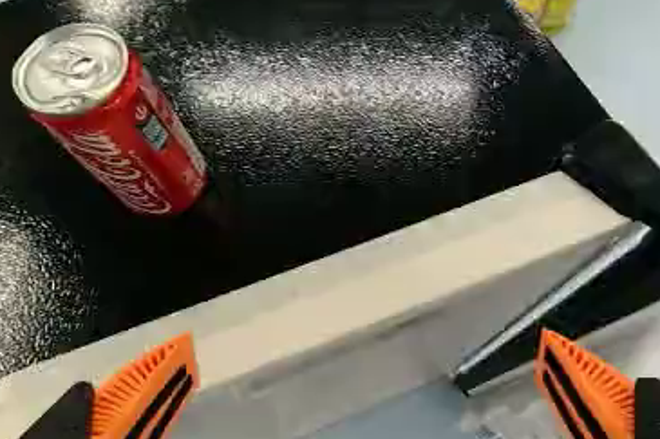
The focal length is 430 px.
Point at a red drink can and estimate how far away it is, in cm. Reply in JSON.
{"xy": [120, 130], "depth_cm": 21.6}
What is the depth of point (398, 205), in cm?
28.6
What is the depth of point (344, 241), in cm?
27.7
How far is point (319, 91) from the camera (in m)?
0.326
